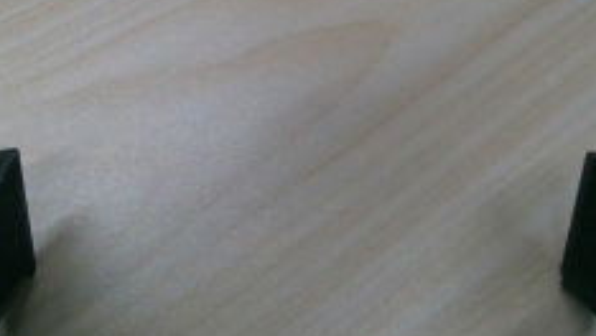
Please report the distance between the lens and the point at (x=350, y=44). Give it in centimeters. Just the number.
11.8
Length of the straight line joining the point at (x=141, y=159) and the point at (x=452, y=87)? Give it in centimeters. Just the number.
6.4
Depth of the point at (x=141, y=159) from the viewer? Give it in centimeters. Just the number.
10.5
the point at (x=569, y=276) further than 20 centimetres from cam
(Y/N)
N.
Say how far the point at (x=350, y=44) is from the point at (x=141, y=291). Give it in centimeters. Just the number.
6.5
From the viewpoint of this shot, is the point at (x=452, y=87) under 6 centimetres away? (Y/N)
N.
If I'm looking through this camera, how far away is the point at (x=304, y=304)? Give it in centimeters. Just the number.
9.6
